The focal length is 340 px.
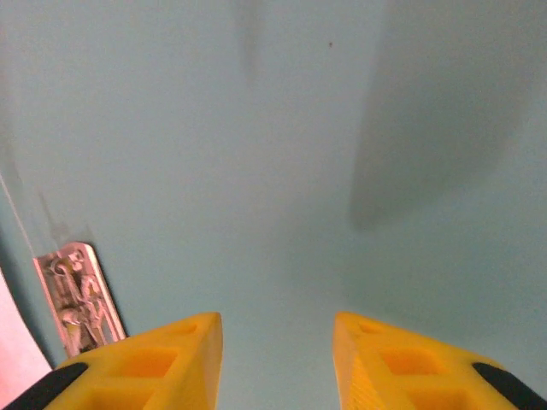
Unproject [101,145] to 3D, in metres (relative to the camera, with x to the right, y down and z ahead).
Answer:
(-0.071, -0.023, 0.133)

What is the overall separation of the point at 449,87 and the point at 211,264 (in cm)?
9.4

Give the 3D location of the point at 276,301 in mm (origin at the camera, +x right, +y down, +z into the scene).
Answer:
(0, 34, 115)

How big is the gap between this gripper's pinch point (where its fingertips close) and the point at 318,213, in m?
0.035

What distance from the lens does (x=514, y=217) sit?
0.266 feet

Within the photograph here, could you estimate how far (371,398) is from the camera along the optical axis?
0.195ft

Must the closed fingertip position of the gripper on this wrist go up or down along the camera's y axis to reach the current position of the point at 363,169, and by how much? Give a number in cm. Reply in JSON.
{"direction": "up", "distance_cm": 4.4}

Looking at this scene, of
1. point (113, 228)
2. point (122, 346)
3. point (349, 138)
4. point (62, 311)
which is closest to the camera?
point (122, 346)

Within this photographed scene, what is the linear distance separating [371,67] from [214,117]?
51 mm

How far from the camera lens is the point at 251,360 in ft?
0.415

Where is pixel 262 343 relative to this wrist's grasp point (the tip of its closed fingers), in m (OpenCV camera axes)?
(-0.006, 0.017, 0.029)

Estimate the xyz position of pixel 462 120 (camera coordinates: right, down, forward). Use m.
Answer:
(0.045, -0.020, 0.081)

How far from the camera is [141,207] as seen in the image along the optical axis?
0.432ft

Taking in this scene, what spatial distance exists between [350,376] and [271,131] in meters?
0.069

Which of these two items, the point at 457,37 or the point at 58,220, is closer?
the point at 457,37

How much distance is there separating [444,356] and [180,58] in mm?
110

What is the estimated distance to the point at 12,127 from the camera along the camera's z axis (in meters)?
0.155

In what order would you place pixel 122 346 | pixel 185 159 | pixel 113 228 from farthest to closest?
pixel 113 228, pixel 185 159, pixel 122 346

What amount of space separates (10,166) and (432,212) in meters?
0.189

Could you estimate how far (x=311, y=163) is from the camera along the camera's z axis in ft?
0.324

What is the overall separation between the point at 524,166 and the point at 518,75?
2.1cm

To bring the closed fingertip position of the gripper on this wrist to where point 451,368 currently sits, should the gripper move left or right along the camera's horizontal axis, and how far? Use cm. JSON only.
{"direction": "right", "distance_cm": 3.2}

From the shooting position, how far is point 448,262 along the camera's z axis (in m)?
0.090

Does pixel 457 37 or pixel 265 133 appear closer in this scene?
pixel 457 37

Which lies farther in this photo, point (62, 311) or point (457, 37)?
point (62, 311)

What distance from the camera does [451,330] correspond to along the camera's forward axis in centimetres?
9.3

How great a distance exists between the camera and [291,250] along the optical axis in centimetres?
10.8
